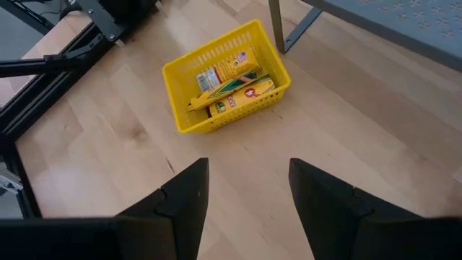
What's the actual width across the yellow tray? 6.0 inches
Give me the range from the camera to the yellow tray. 13.8 inches
